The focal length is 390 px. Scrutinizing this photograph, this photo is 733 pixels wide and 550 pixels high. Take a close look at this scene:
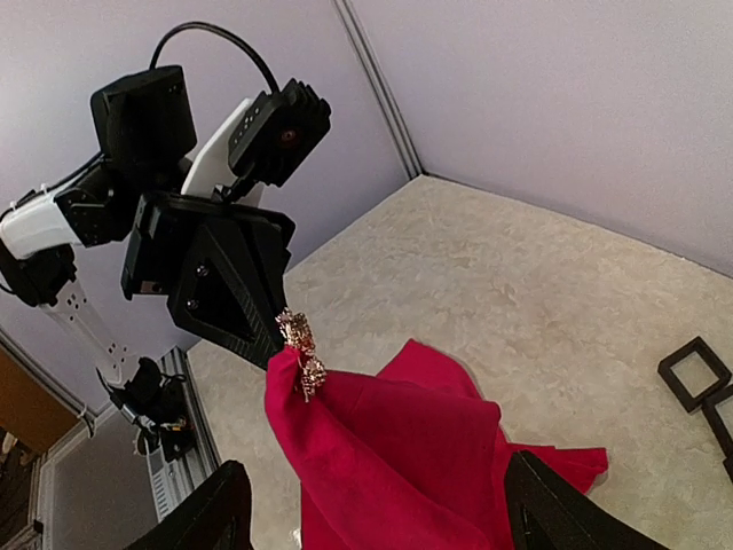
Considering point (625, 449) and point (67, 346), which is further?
point (67, 346)

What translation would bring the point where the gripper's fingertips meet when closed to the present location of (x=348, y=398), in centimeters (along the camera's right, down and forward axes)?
(-1.0, 0.0, 7.1)

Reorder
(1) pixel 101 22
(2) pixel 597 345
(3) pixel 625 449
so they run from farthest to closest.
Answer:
(1) pixel 101 22 > (2) pixel 597 345 > (3) pixel 625 449

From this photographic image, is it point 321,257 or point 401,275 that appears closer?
point 401,275

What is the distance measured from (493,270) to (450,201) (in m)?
0.259

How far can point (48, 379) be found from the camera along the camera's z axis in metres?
0.656

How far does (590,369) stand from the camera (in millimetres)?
413

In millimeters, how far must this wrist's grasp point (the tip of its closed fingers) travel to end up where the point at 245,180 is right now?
161

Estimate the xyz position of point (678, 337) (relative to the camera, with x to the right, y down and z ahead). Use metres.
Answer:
(0.389, 0.078, 0.380)

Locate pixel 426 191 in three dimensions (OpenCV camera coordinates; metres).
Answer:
(0.132, -0.193, 0.881)

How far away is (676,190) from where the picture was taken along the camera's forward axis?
0.424 metres

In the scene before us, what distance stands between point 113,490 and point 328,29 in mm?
1036

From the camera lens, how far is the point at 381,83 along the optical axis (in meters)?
0.840

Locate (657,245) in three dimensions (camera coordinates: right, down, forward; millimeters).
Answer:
(460, -48, 504)

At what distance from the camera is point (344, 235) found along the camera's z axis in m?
0.879

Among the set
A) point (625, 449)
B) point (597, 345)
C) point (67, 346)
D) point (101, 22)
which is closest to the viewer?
point (625, 449)

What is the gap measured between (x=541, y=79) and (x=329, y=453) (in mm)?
598

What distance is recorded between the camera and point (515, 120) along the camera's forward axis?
2.020ft

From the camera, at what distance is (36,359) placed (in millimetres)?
629

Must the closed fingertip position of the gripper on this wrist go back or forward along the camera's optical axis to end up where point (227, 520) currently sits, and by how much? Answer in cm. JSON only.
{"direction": "back", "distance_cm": 1.8}

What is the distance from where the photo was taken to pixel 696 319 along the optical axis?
15.01 inches

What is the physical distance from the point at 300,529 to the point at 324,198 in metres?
0.694

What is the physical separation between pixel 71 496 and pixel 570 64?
3.898 feet

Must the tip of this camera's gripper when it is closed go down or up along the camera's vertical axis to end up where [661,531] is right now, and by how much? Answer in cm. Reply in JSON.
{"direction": "down", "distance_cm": 19.2}

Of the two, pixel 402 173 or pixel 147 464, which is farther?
pixel 402 173

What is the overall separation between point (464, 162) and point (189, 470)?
80.4cm

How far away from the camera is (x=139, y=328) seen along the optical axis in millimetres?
761
